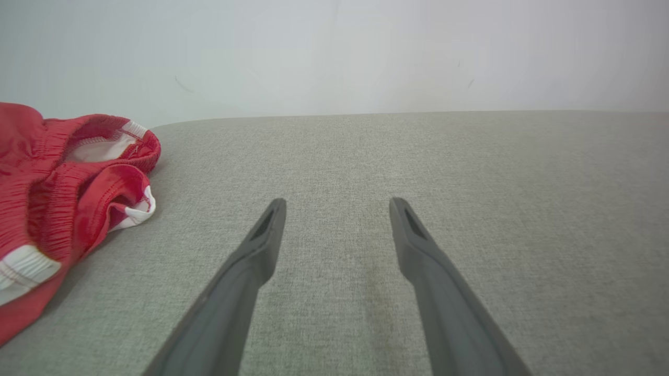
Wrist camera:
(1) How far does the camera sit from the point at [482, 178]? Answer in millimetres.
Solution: Depth: 217 millimetres.
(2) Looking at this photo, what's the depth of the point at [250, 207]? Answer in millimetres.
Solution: Maybe 205 millimetres.
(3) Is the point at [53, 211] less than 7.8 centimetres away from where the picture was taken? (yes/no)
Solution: No
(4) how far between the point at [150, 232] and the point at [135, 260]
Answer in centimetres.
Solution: Roughly 2.6 centimetres.
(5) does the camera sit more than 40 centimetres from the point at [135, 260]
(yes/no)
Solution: No
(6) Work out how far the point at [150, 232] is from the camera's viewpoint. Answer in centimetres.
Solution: Somewhere near 19.2 centimetres.
